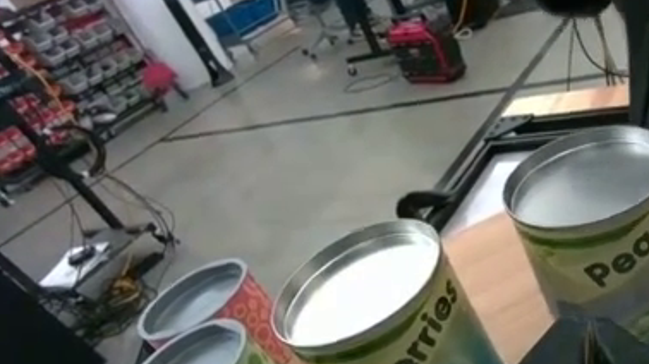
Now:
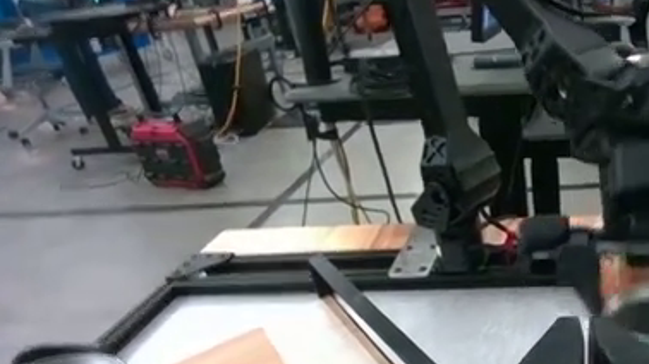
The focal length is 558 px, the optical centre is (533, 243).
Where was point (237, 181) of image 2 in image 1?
[476, 71]
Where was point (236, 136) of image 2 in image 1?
[469, 30]
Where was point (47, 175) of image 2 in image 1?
[332, 83]
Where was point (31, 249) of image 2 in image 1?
[333, 144]
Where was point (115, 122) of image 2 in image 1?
[375, 29]
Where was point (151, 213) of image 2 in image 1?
[412, 108]
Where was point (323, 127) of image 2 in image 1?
out of view
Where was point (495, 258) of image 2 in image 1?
out of view
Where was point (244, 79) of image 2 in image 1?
out of view
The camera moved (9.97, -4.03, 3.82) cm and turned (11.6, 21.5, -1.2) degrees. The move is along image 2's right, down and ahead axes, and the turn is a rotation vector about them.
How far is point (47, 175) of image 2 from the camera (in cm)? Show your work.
Same point in image 1: (332, 83)
Lens distortion: too large to triangulate
Depth by eye ≈ 364.8 cm
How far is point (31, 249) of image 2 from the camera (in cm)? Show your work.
Same point in image 1: (333, 144)
Lens distortion: too large to triangulate
Depth by eye ≈ 275.3 cm
